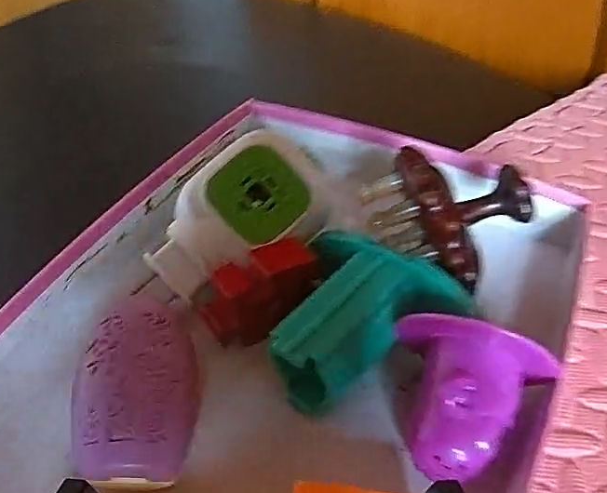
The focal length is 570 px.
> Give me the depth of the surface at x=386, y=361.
The camera is separated from the surface at x=386, y=361 by 21.1cm.
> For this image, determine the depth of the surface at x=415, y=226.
The estimated depth of the surface at x=415, y=226 from the camera is 20.9cm.
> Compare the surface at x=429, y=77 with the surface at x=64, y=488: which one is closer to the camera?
Measured from the camera, the closer of the surface at x=429, y=77 and the surface at x=64, y=488 is the surface at x=64, y=488.
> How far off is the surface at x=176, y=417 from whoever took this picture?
In camera coordinates, the surface at x=176, y=417 has a depth of 17.2cm.
